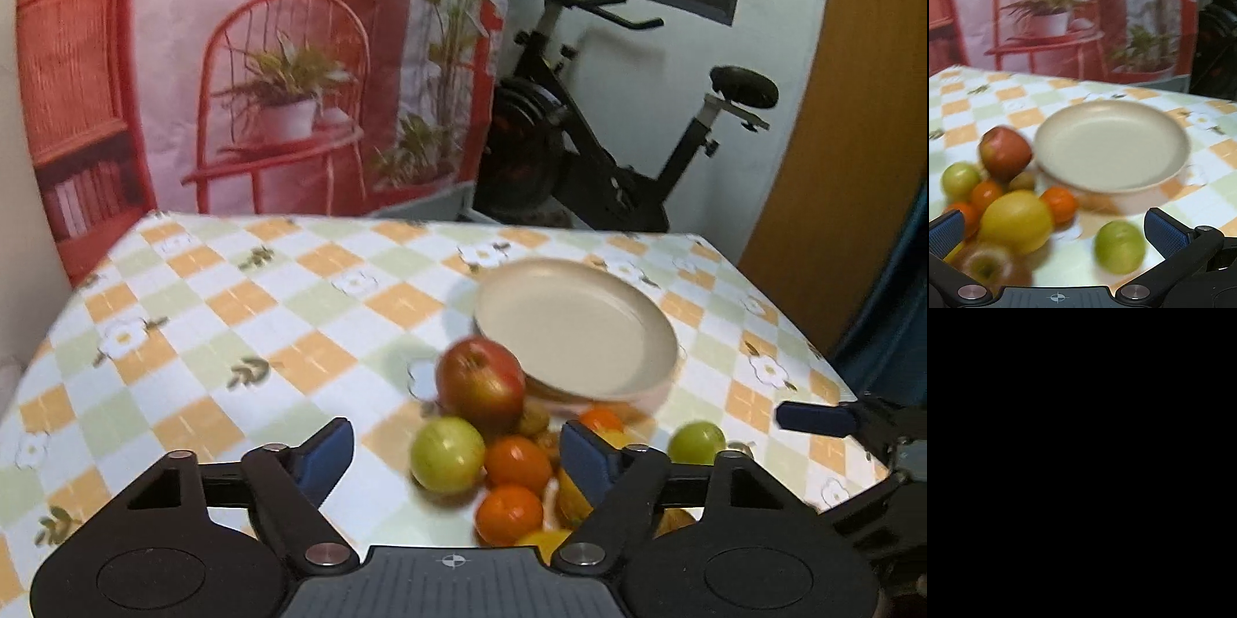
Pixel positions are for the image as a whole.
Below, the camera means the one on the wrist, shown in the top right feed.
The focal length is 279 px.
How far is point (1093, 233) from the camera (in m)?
0.255
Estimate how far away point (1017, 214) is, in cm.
21.9
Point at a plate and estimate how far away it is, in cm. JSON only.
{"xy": [1111, 142], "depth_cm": 36.4}
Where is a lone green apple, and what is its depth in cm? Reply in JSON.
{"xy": [1119, 246], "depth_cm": 19.7}
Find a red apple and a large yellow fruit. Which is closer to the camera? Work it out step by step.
Red apple: pixel (1004, 152), depth ≈ 29.3 cm
Large yellow fruit: pixel (1016, 220), depth ≈ 21.7 cm
Compare the depths: 21.7 < 29.3
Closer: large yellow fruit
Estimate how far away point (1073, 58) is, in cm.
104.6
